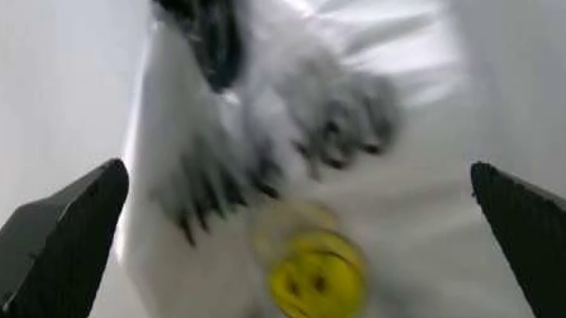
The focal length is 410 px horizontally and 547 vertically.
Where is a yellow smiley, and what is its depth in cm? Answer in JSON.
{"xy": [318, 278], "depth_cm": 34.6}
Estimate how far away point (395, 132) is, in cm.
25.8
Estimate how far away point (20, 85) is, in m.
0.48
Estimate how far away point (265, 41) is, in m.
0.31
